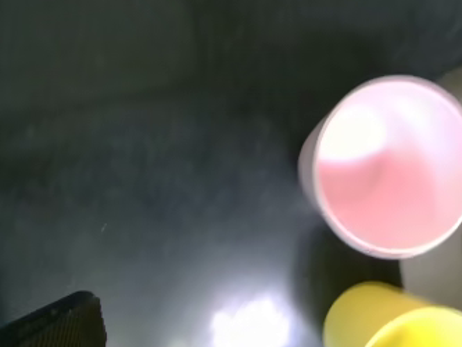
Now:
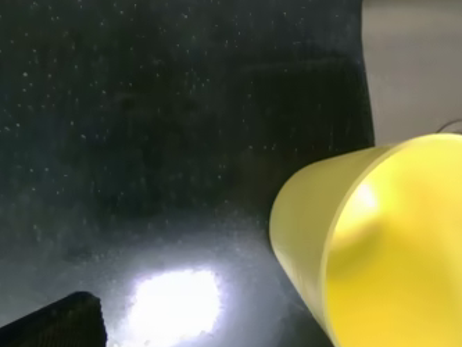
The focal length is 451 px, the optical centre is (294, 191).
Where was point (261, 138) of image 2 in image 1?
[307, 277]
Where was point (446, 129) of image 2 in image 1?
[450, 255]
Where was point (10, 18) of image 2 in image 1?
[147, 217]
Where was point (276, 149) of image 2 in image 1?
[318, 283]
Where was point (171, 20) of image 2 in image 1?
[245, 204]
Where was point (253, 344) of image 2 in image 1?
out of view
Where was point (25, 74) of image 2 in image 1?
[156, 251]
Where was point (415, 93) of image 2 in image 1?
hidden
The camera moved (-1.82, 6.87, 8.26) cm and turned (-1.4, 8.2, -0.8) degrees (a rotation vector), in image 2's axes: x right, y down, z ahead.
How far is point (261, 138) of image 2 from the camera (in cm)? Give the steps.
Same point in image 1: (307, 277)
Lens distortion: small
Without the rotation = (307, 277) rotated by (1.4, -8.2, 0.8) degrees = (241, 266)
Shift in y = 266 - 138 = 128 px
Pixels from centre = 266 - 191 = 75 px
Depth = (focal length · move down - pixels from centre · move ahead) / shift = (451 · 6.87 - 75 · 8.26) / 128 = (3098.37 - 619.5) / 128 = 2478.87 / 128 = 19.4 cm
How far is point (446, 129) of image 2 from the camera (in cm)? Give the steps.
Same point in image 1: (450, 255)
Lens distortion: small
Without the rotation = (450, 255) rotated by (1.4, -8.2, 0.8) degrees = (380, 243)
Shift in y = 243 - 129 = 114 px
Pixels from centre = 243 - 191 = 52 px
Depth = (focal length · move down - pixels from centre · move ahead) / shift = (451 · 6.87 - 52 · 8.26) / 114 = (3098.37 - 429.52) / 114 = 2668.85 / 114 = 23.4 cm
